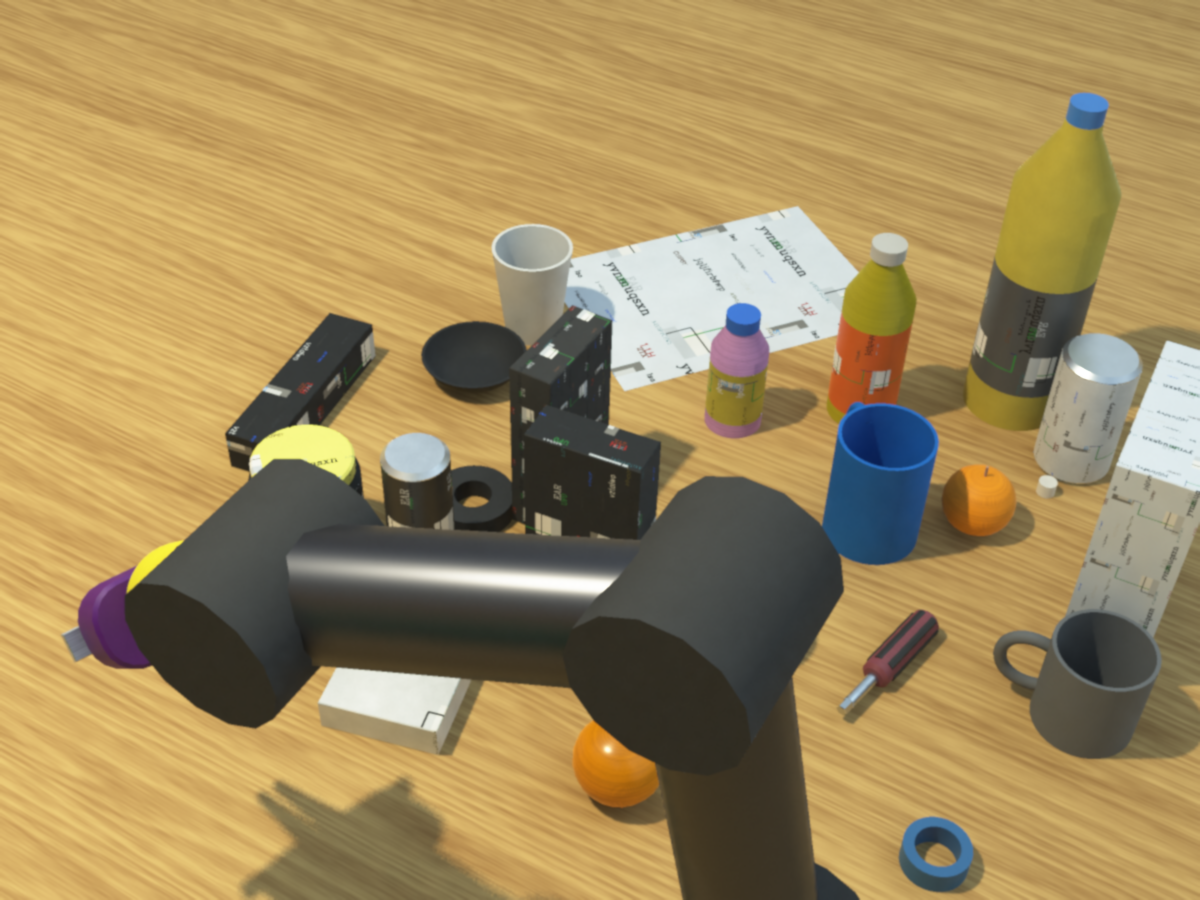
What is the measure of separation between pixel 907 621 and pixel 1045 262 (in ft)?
1.068

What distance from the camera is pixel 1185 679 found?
1.203 meters

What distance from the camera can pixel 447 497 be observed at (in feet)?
3.910

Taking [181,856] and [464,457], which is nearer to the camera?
[181,856]

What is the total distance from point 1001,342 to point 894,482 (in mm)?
219

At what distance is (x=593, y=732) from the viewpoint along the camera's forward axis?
1.083 m

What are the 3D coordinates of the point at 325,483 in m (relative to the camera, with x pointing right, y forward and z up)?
(-0.135, 0.766, -0.016)

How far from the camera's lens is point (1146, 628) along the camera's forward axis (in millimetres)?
1152

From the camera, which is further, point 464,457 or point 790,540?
point 464,457

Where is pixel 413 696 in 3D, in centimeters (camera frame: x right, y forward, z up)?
(-13.6, 113.9, -18.0)

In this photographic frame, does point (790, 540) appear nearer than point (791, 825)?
Yes

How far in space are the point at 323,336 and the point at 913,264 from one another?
0.607 meters

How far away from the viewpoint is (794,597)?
676 millimetres

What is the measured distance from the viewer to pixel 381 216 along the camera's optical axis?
1.641m

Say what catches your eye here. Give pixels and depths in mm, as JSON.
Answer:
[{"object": "bowl", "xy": [472, 355], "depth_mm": 1468}, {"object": "screwdriver", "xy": [893, 655], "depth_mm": 1184}]

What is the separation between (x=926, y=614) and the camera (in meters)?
1.215

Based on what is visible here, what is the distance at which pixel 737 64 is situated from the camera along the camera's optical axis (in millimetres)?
1897

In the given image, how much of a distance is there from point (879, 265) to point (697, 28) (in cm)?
76.3
